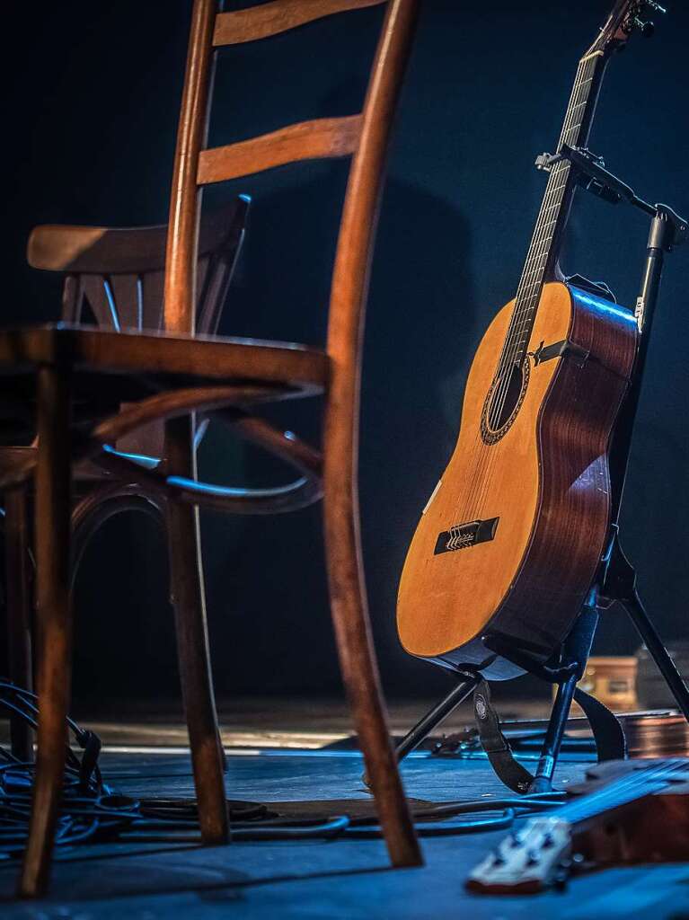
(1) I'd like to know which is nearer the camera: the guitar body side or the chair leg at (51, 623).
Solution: The chair leg.
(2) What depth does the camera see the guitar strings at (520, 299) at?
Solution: About 2.33 m.
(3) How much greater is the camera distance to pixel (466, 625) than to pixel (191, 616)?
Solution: About 0.36 m.
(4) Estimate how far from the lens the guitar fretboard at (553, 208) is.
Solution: About 2.34 m.
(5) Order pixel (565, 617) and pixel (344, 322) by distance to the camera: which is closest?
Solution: Pixel (344, 322).
